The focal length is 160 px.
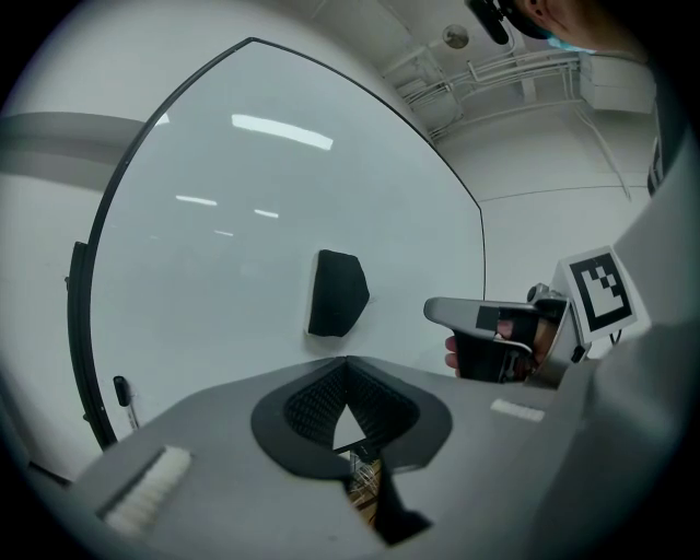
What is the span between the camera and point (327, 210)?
0.240 metres

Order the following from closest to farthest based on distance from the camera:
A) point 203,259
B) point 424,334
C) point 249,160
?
point 203,259, point 249,160, point 424,334

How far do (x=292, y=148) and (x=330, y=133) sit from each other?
92 millimetres

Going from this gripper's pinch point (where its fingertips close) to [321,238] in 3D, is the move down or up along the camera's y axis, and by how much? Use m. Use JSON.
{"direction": "up", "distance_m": 0.110}

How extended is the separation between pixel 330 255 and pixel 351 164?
0.611ft

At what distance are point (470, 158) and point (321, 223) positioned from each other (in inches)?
84.06

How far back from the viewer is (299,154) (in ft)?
0.706

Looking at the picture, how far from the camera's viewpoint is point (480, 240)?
0.698m

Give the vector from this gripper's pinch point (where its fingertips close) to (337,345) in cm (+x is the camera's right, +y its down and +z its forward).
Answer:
(-2.5, 5.0, 13.1)

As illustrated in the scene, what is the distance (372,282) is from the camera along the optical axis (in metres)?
0.280

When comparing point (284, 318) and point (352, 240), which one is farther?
point (352, 240)

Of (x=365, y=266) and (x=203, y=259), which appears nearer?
(x=203, y=259)

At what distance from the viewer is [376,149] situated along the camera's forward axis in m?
0.309

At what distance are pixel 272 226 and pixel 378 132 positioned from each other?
13.84 inches

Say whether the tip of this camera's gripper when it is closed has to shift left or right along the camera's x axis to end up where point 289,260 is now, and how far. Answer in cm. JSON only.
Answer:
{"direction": "left", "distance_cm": 8.6}

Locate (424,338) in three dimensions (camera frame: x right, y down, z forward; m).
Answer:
(0.186, 0.149, 0.370)

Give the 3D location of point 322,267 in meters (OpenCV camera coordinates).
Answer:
(-0.035, -0.014, 0.214)

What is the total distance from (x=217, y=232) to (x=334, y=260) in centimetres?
15.2

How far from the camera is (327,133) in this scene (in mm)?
243

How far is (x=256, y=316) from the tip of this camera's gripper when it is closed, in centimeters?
14.1

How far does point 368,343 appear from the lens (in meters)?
0.273

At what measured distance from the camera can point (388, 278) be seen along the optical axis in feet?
0.996

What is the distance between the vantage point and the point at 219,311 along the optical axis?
16.0cm

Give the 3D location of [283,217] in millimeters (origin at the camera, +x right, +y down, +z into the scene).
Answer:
(-87, -81, 205)

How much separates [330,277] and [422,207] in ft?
1.075

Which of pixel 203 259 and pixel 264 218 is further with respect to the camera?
pixel 264 218

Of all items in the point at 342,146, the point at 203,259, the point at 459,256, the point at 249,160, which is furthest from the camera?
the point at 459,256
